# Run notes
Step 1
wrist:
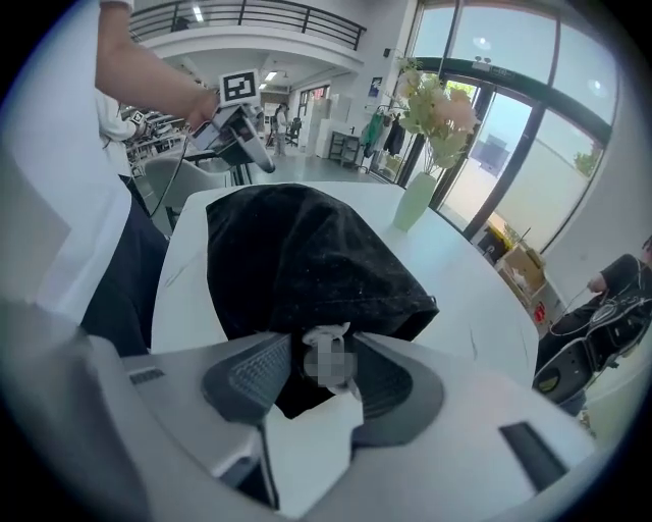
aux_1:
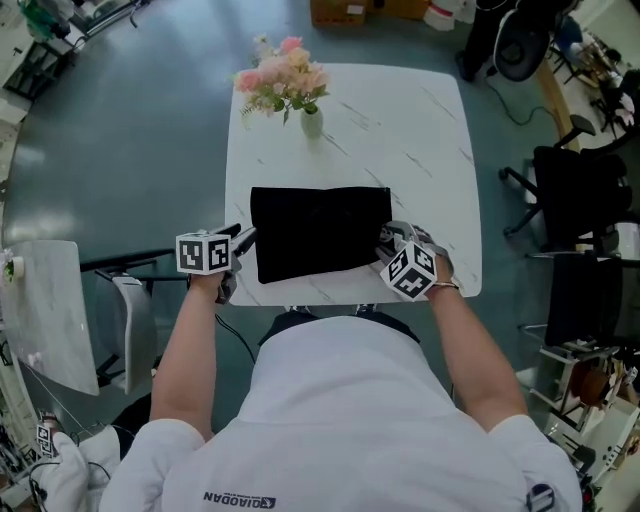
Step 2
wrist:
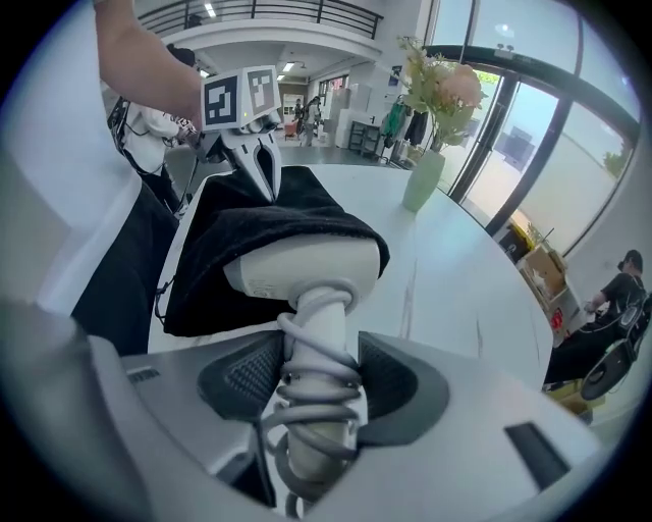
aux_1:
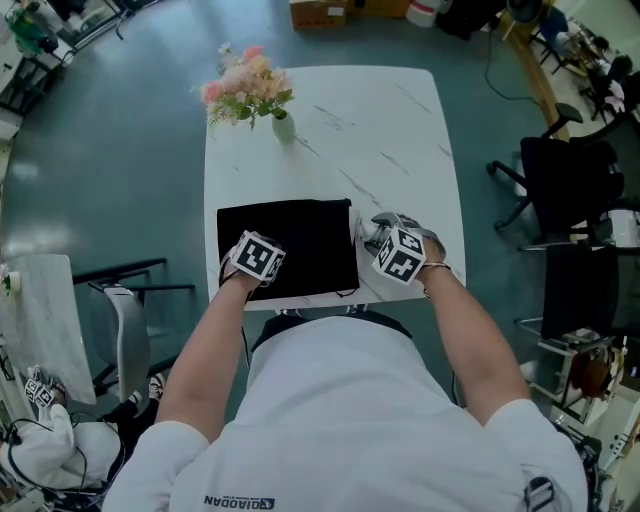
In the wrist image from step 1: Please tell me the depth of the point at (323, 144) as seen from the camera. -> Roughly 11.2 feet.
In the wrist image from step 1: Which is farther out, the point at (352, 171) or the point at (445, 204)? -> The point at (352, 171).
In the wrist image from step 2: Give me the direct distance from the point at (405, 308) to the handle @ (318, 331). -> Roughly 0.4 feet.
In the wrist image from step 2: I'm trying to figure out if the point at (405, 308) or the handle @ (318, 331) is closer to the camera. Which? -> The handle @ (318, 331).
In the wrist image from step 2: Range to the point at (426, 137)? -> Roughly 6.6 feet.
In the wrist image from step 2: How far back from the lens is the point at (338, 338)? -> Roughly 0.3 feet.
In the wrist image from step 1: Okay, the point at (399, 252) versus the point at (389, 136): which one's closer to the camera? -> The point at (399, 252).
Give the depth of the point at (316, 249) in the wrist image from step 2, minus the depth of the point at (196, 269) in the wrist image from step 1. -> -0.2 feet.
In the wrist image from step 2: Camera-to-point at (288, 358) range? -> Roughly 0.3 feet.
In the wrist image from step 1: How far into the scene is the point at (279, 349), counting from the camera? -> Roughly 0.3 feet.
